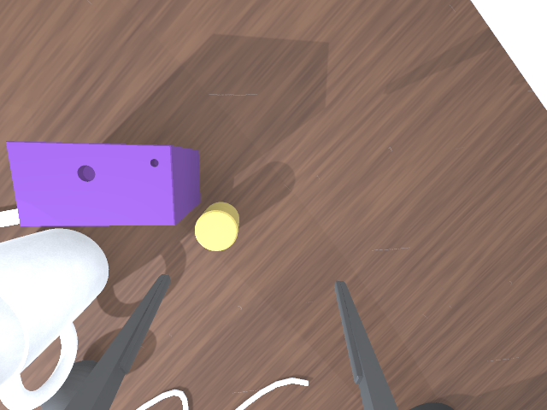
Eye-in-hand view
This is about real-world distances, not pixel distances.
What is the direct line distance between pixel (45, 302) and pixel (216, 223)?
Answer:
0.10 m
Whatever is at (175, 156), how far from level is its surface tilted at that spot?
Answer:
89 degrees
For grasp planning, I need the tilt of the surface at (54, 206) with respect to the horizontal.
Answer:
0 degrees
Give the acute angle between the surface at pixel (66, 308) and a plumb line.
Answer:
2 degrees
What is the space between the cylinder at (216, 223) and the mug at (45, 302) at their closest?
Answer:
0.08 m
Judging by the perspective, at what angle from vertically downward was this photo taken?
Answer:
12 degrees
